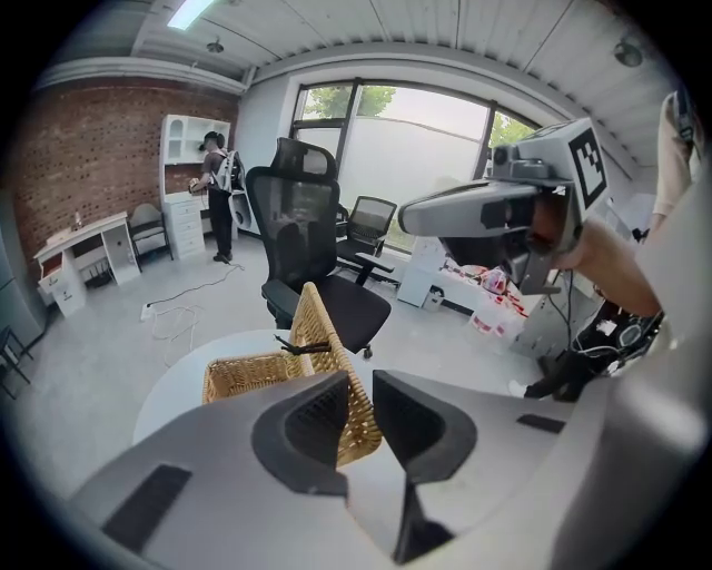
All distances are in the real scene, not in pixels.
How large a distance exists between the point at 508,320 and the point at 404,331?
1070 mm

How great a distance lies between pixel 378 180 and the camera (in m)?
2.006

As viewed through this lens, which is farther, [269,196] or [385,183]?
[385,183]

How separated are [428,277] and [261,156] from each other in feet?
9.693

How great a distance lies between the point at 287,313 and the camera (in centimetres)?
46.2

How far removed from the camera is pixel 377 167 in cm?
193.1

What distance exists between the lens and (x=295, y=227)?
75.3 cm

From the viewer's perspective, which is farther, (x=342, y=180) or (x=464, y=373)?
(x=342, y=180)

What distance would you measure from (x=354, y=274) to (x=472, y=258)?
7.218 ft

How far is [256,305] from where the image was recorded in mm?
1363

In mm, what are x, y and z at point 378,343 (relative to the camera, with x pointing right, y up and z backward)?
(163, -470, -1316)

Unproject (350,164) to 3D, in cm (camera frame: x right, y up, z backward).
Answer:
(-10.7, 168.0, -201.2)

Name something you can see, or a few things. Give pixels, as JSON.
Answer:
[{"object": "open box", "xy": [247, 376]}, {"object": "wicker lid", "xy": [319, 335]}]

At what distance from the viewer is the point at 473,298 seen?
1.848 m

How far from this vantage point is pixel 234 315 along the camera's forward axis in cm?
119.9

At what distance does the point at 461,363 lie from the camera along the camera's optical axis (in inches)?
49.73

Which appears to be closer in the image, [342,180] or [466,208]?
[466,208]

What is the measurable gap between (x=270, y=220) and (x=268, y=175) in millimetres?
194
